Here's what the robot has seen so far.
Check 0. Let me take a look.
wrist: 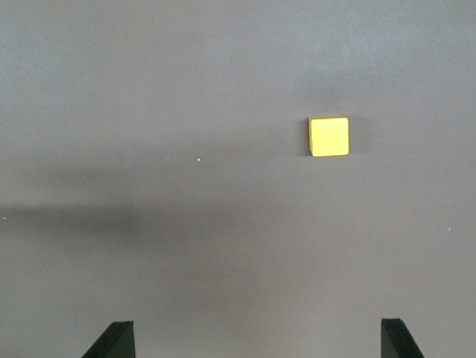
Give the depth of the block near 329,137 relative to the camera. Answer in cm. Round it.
56 cm
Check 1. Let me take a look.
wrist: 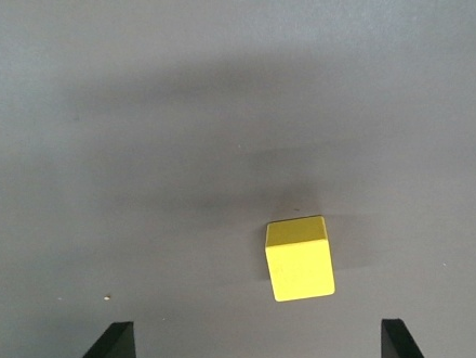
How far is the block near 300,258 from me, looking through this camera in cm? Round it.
33 cm
